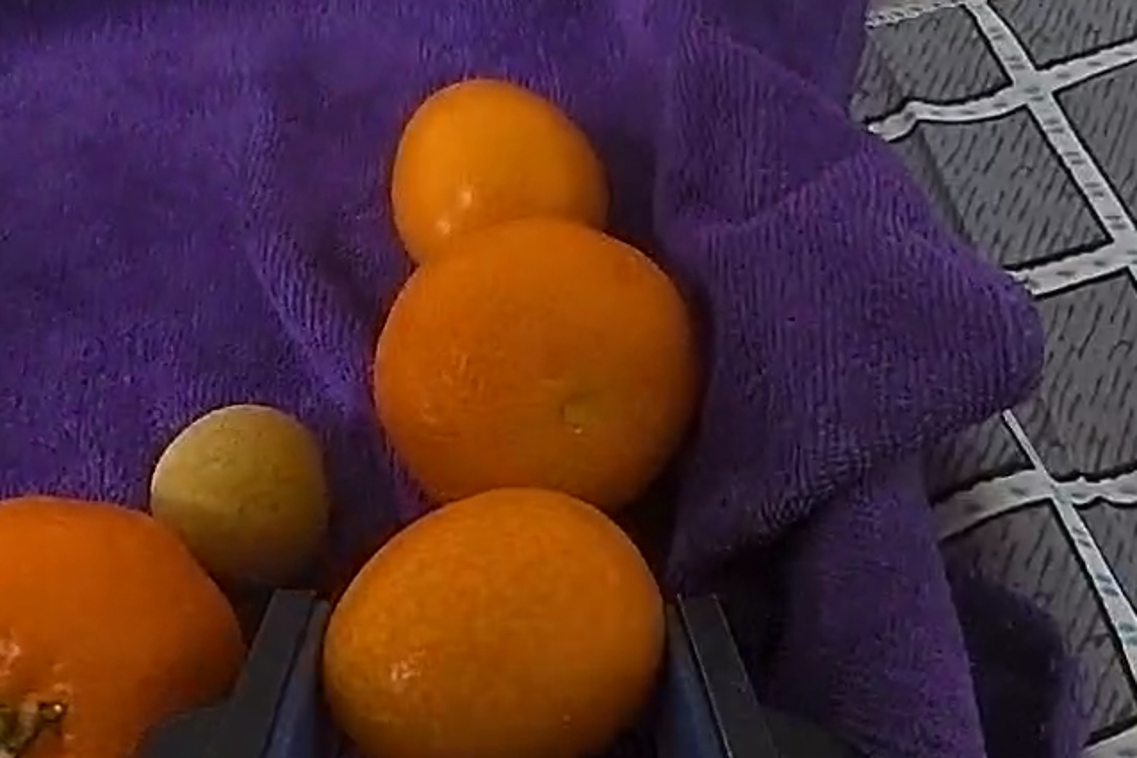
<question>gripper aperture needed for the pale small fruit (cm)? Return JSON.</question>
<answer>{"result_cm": 2.3}</answer>
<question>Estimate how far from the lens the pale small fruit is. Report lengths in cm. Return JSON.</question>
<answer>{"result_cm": 13.3}</answer>
